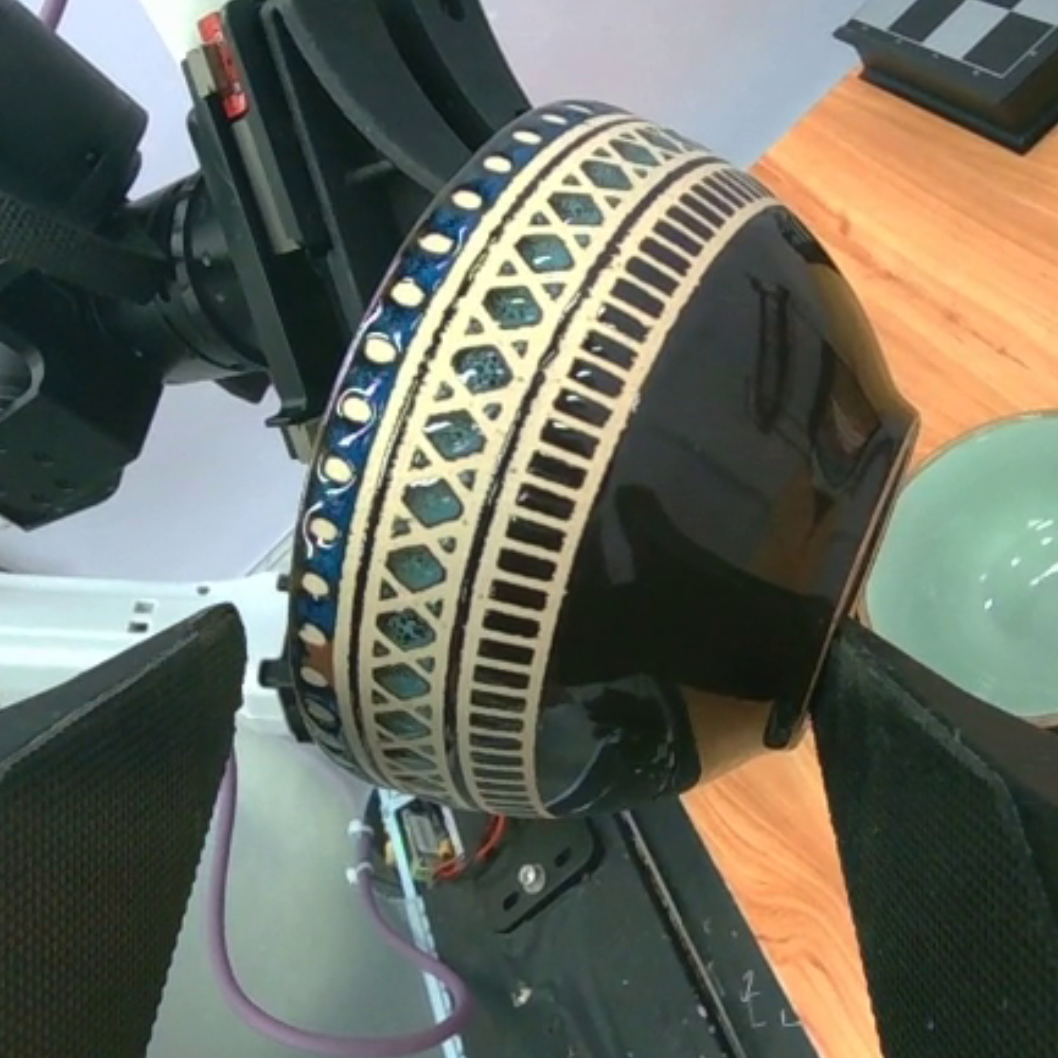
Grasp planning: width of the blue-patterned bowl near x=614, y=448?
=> 68 mm
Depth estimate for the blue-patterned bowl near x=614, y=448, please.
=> 115 mm
